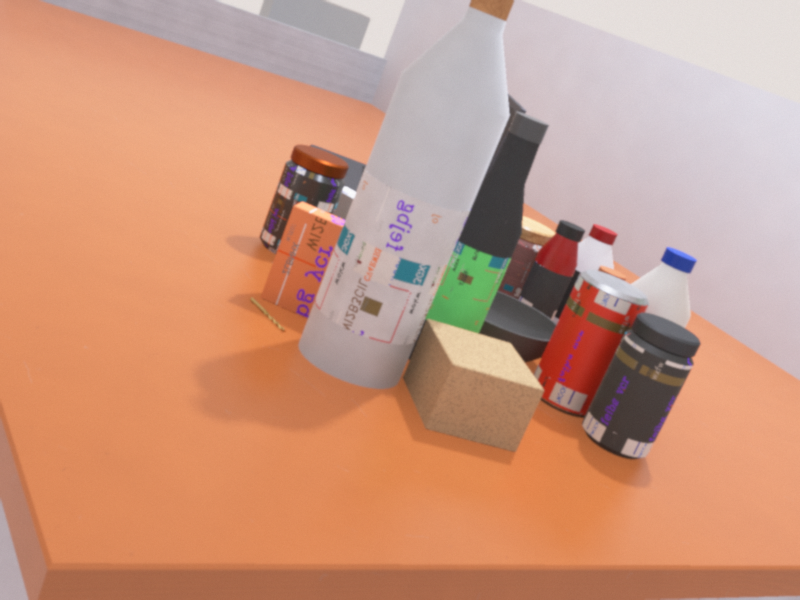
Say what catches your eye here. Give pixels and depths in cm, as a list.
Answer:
- bottle (553,269): 109.7 cm

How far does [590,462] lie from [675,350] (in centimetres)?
11.5

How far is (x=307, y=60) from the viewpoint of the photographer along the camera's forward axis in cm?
232.8

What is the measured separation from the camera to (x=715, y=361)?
1328 millimetres

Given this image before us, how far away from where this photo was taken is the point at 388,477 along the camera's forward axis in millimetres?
674

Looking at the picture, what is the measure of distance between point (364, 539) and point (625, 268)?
1.197 meters

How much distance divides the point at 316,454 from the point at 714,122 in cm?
114.8

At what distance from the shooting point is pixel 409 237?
2.504 ft

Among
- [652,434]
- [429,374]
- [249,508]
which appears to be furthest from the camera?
[652,434]

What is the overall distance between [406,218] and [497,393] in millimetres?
148

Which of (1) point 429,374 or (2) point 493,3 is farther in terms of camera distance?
(1) point 429,374

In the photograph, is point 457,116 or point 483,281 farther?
point 483,281

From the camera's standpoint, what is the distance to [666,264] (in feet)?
3.081

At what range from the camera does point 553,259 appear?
1.095 meters

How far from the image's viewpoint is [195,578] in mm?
510

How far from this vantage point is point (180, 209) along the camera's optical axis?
1059 mm

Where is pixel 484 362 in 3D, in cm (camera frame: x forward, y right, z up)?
(78.4, 6.5, -4.8)

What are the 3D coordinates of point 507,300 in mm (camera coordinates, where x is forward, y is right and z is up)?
(1057, 111, -1)
